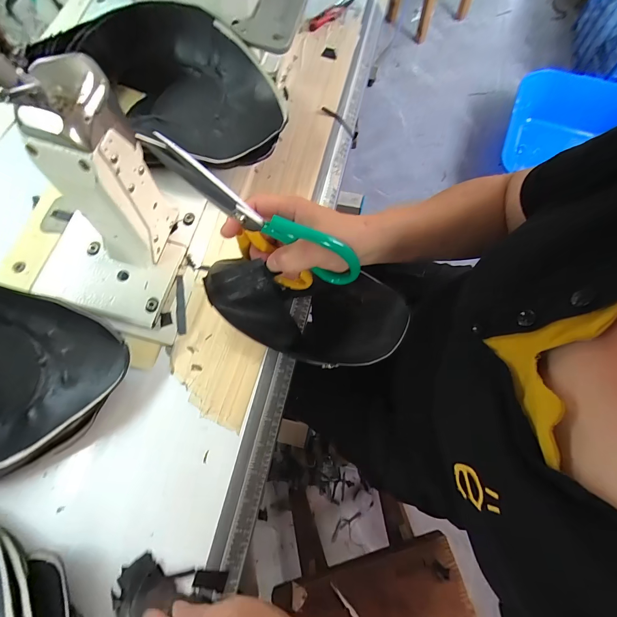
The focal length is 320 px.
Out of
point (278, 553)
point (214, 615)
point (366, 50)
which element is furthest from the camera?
point (278, 553)

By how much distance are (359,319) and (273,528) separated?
842 mm

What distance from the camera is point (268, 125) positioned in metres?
0.354

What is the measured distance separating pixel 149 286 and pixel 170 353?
0.078m

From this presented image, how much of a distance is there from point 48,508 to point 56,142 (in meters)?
0.322

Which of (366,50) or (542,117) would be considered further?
(542,117)

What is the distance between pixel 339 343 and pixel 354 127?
1.041 ft

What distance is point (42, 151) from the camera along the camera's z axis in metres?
0.227

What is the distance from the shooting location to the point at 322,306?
41.3 centimetres

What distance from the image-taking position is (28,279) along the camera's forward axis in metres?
0.352

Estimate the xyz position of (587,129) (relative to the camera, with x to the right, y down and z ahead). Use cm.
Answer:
(119.7, -76.9, 136.5)

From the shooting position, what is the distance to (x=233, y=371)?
341mm

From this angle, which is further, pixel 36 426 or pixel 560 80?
pixel 560 80

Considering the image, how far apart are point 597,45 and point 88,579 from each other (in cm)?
194.3

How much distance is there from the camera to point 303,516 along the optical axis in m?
0.768

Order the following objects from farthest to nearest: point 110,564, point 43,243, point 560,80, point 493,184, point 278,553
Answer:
point 560,80, point 278,553, point 43,243, point 493,184, point 110,564

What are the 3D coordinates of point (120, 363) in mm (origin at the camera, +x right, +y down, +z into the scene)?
(-182, 53, 307)

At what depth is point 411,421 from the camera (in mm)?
357

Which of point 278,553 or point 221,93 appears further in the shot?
point 278,553

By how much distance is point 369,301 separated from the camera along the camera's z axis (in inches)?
16.51

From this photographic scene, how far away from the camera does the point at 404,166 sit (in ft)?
4.690

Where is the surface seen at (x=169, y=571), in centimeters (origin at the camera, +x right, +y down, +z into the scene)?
(-12.2, 23.1, 27.9)

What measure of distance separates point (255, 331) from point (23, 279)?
0.876 feet
